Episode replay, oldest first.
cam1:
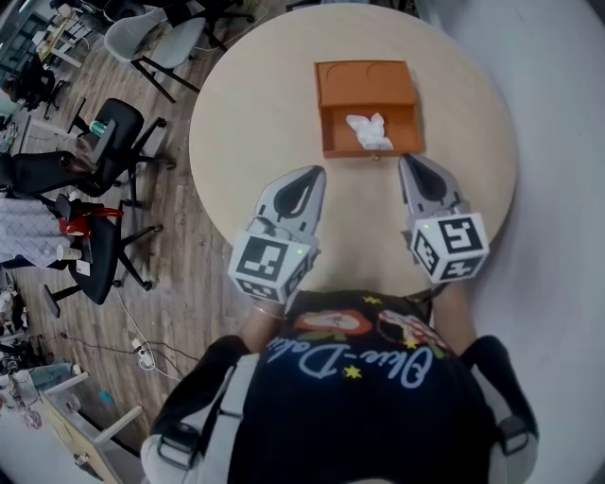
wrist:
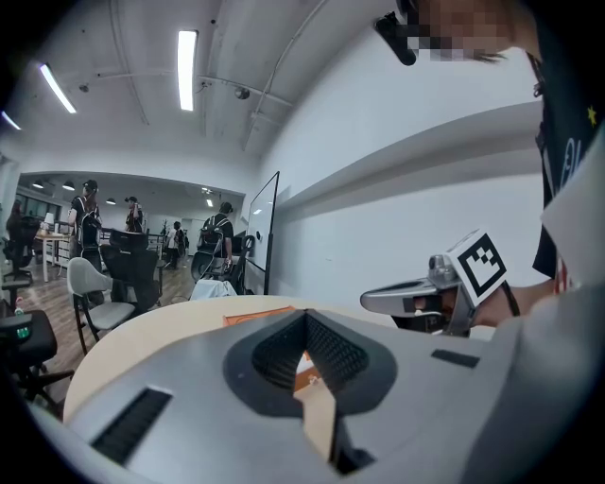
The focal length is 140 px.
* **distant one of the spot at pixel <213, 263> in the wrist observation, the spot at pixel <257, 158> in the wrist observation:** The spot at pixel <257, 158> in the wrist observation
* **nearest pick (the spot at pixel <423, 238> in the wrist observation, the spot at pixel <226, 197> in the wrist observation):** The spot at pixel <423, 238> in the wrist observation
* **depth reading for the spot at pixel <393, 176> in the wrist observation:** 0.6m
